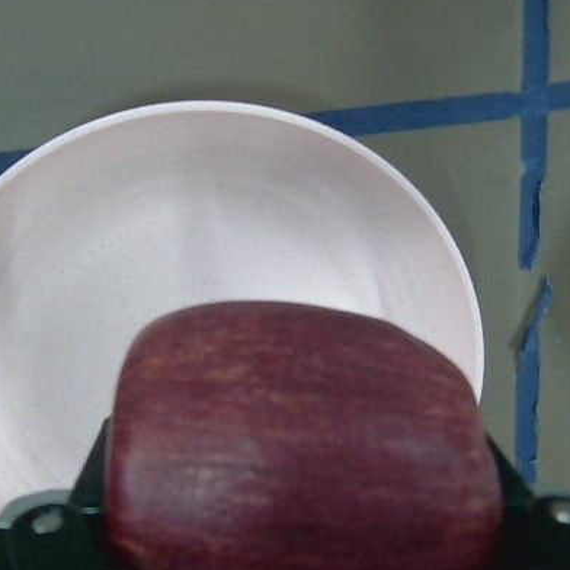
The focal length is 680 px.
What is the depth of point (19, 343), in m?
0.248
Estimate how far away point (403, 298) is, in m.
0.251
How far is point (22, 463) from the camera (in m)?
0.257
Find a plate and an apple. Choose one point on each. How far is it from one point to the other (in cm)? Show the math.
Plate: pixel (154, 211), depth ≈ 24.0 cm
Apple: pixel (303, 477), depth ≈ 10.6 cm
Difference in the image plane ≈ 6.8 cm
Depth difference = 24.0 - 10.6 = 13.4 cm
Straight-line distance = sqrt(difference in the image plane^2 + depth difference^2) = sqrt(6.8^2 + 13.4^2) = 15.0 cm
